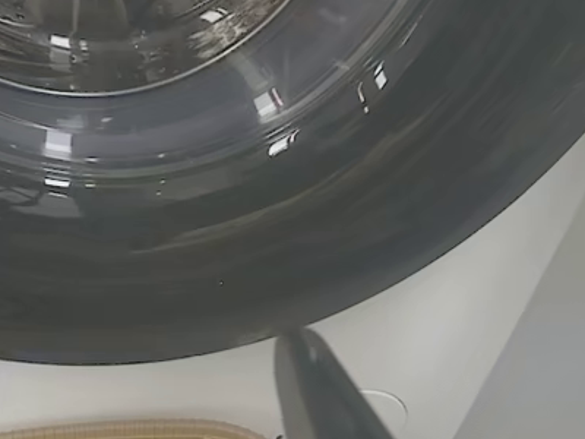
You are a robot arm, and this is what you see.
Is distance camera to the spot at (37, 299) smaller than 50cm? yes
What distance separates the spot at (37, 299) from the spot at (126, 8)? ~15.4cm
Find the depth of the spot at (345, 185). ~36.4cm
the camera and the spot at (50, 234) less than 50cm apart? yes
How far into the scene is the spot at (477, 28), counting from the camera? ~33.5cm
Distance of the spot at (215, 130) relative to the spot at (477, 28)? ~13.0cm
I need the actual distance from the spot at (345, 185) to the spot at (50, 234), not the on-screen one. ~14.6cm
